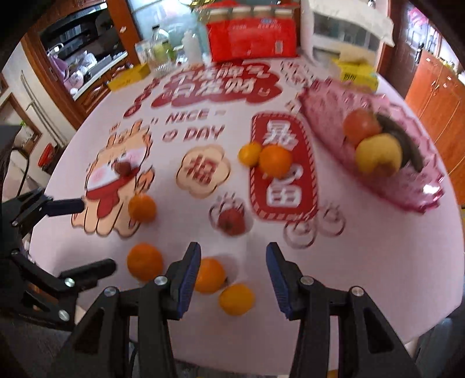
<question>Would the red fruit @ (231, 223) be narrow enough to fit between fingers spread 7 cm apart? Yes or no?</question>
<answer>Yes.</answer>
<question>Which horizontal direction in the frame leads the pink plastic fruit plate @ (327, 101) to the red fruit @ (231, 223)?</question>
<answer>left</answer>
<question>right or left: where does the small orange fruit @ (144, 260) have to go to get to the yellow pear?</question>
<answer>right</answer>
